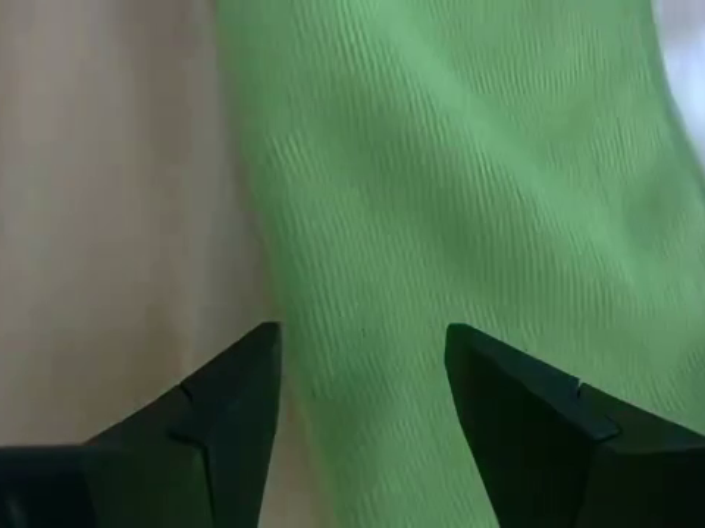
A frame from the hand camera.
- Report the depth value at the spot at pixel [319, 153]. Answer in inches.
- 5.0 inches
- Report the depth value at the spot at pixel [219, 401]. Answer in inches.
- 2.6 inches
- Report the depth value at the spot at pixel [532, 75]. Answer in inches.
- 6.0 inches
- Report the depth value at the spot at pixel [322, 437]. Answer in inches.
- 4.9 inches
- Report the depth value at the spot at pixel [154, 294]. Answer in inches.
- 4.8 inches
